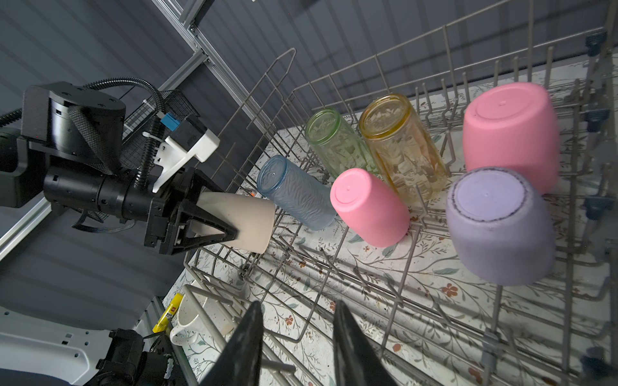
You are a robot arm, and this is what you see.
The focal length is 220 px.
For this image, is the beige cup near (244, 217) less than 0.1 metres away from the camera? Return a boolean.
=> false
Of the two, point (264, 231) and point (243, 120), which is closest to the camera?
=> point (264, 231)
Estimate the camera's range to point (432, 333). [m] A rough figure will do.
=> about 0.26 metres
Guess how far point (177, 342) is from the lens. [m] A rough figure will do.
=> about 0.42 metres
